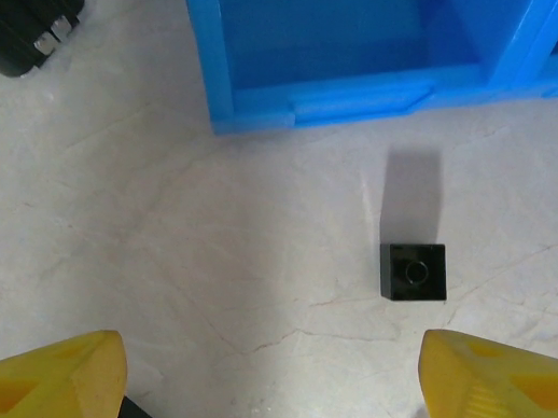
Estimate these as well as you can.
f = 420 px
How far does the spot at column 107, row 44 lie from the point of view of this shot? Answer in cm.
Around 25.3 cm.
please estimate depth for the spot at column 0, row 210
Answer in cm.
Around 24.2 cm.
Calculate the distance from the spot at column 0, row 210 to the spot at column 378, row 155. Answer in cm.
Around 22.9 cm.
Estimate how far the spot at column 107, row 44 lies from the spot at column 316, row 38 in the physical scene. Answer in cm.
Around 13.0 cm.
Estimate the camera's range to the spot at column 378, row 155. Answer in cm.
Around 26.4 cm.
